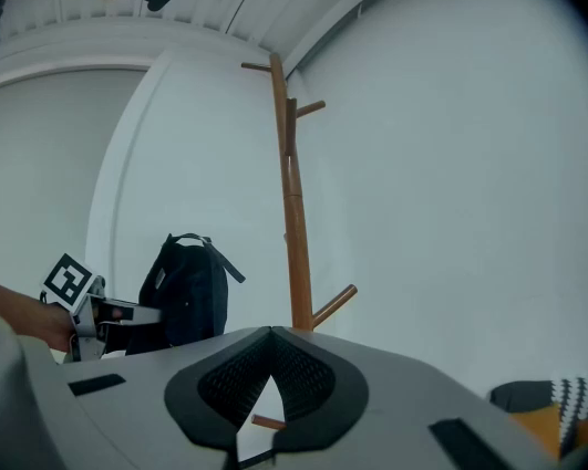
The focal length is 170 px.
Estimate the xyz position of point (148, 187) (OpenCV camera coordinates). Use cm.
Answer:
(-52.6, -18.2, 47.5)

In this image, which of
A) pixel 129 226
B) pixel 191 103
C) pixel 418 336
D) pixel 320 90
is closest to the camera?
pixel 129 226

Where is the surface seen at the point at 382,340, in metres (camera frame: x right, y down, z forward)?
(0.389, 0.445, 0.609)

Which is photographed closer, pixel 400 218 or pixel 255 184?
pixel 400 218

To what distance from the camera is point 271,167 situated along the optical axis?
861 millimetres

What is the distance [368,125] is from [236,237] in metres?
0.823

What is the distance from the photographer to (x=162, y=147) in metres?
0.519

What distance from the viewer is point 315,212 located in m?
0.940

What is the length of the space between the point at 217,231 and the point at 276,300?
0.412 m

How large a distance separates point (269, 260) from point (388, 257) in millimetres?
515

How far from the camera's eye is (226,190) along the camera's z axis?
678 millimetres

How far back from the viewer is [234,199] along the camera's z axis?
695 mm

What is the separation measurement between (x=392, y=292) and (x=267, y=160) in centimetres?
86.2

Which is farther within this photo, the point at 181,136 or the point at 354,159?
the point at 354,159

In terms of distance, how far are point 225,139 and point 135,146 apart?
1.318 ft

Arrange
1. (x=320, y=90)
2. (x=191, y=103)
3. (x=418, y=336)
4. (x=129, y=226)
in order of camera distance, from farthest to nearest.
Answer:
(x=320, y=90)
(x=191, y=103)
(x=418, y=336)
(x=129, y=226)

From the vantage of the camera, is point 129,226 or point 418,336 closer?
point 129,226

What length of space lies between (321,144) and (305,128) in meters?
0.226

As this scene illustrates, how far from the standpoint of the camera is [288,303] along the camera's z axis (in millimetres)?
788

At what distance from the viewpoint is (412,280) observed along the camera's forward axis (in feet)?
1.855

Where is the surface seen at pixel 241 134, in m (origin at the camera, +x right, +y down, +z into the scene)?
(-0.262, -0.530, 0.776)

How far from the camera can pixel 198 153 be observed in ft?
2.029

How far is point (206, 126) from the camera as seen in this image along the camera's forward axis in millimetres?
659
